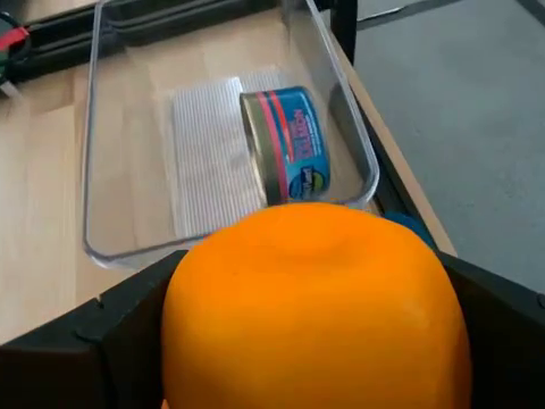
- i need the depth for point 539,140
Answer in a sentence.
- From the viewpoint of this photo, point 539,140 is 1.225 m away.
- point 211,210 further from lens than point 471,83
- No.
- Judging from the image, how far is point 182,176 from point 300,347? Answer in a sentence.
- A string stretched from point 182,176 to point 300,347 would measure 0.272 m.
